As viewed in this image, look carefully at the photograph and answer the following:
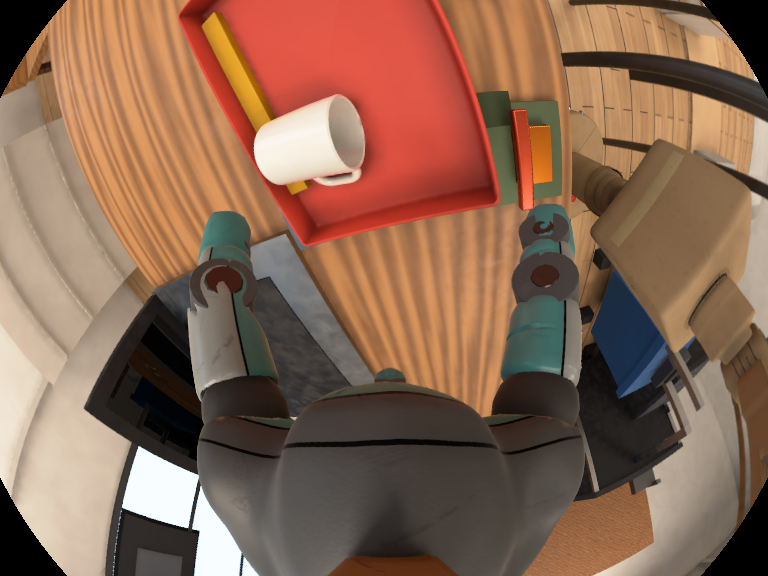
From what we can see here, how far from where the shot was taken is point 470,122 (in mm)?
221

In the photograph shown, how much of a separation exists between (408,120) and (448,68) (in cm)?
7.4

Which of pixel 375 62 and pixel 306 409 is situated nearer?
pixel 306 409

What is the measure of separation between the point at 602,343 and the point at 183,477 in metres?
3.814

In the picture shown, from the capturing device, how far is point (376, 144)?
265mm

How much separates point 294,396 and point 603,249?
3.273 feet

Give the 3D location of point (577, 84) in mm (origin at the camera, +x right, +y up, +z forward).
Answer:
(905, 952, 688)

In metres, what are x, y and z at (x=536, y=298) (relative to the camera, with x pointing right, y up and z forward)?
(0.044, -0.003, 0.066)

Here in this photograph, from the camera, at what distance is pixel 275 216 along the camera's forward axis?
0.402 m

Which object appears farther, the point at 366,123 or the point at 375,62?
the point at 366,123

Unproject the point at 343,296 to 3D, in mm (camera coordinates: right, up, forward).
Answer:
(-82, -17, 518)

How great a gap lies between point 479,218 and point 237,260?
15.60 inches

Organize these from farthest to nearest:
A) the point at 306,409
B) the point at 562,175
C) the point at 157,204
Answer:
the point at 157,204 → the point at 562,175 → the point at 306,409

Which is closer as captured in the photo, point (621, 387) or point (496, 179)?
point (496, 179)

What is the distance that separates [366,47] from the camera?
0.183 m

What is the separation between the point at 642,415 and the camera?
1171mm

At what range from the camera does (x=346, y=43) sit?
0.597 ft

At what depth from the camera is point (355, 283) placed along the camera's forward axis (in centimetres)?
49.5

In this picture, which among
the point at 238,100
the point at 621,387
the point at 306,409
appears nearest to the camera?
the point at 306,409

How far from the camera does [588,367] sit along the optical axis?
1.763m

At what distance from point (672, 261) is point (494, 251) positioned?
14.25 inches

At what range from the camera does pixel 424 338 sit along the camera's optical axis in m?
0.602

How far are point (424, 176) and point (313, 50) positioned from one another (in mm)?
201
